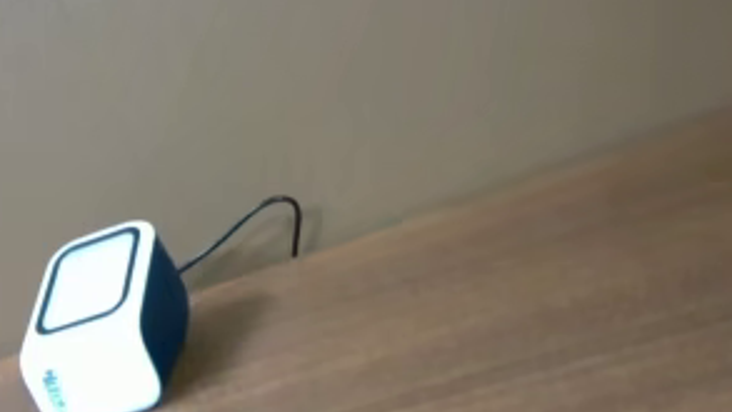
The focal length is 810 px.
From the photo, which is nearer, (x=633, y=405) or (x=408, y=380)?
(x=633, y=405)

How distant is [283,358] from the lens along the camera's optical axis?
0.518 meters

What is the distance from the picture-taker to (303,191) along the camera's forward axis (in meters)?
0.642

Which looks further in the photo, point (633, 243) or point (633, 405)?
point (633, 243)

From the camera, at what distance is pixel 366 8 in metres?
0.583

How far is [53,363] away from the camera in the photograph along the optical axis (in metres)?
0.516

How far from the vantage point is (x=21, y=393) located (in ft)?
2.046

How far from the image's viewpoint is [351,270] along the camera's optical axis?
59.3cm

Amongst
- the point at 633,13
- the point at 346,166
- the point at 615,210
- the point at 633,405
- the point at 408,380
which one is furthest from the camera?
the point at 346,166

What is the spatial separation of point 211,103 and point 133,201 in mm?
106

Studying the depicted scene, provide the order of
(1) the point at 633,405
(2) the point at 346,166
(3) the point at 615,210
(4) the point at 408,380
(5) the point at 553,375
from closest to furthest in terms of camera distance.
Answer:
(1) the point at 633,405 < (5) the point at 553,375 < (4) the point at 408,380 < (3) the point at 615,210 < (2) the point at 346,166

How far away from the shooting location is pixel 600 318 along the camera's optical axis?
42.9cm

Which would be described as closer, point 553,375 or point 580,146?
point 553,375

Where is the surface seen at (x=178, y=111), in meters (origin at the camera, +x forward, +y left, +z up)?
(0.620, 0.141, 0.071)

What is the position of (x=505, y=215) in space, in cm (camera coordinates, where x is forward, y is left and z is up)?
(57.6, -10.0, -0.7)

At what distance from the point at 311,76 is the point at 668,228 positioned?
27.7 cm

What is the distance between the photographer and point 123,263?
1.817ft

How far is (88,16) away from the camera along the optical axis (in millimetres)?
593

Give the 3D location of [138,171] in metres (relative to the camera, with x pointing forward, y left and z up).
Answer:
(0.640, 0.177, 0.027)

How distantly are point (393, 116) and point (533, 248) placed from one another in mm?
159

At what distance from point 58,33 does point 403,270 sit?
30.4cm

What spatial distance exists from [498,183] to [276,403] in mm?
259

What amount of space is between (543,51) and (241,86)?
0.224 metres
